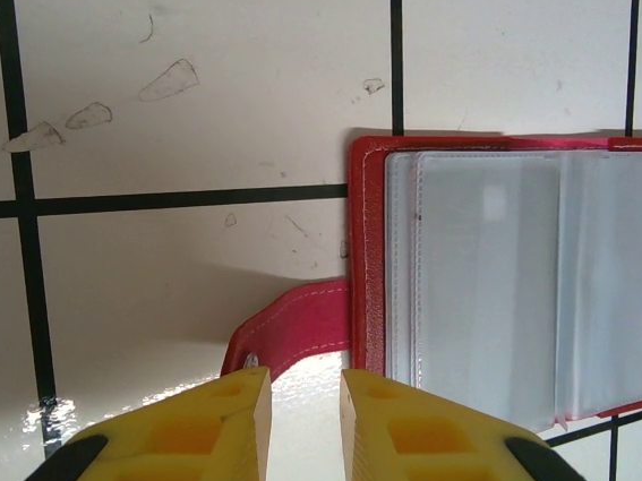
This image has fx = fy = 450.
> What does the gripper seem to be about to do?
Grasp the red strap
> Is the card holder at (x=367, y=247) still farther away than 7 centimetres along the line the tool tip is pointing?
no
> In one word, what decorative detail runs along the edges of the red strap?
Stitching
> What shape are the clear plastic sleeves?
Rectangular
